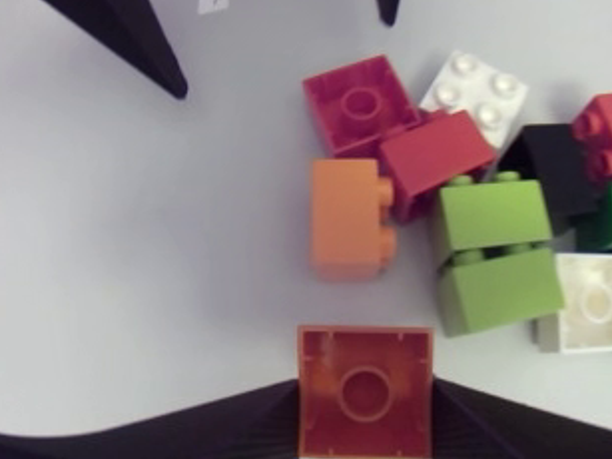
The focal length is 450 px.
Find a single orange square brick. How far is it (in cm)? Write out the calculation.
Location: (363, 384)
Edge pixels: (365, 328), (365, 458)
Span in pixels = 458 - 328 = 130 px
Real span ≈ 3.0 cm
Distance from the camera = focal length * real span / span in pixels = 450 * 3.0 / 130 = 10.4 cm
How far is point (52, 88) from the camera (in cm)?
17.0
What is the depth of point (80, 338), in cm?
14.8
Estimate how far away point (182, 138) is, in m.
0.165
